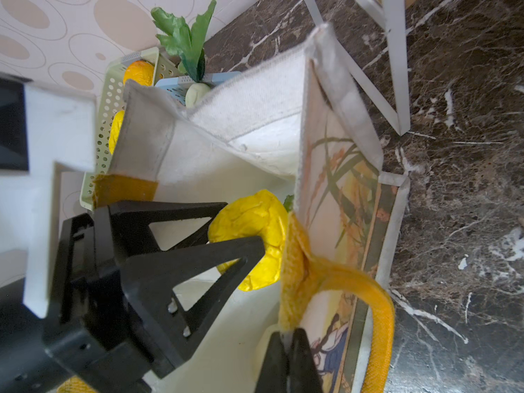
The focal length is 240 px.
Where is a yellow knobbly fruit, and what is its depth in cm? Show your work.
Position in the image: (140, 70)
Opposite edges: (125, 71), (153, 73)
Apparent size = sqrt((153 - 125)^2 + (73 - 71)^2) = 28 px
Actual size: about 4.9 cm
Distance = focal length * actual size / apparent size = 240 * 4.9 / 28 = 42.0 cm
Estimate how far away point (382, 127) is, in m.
0.289
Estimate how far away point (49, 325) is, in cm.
9.7
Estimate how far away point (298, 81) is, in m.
0.098
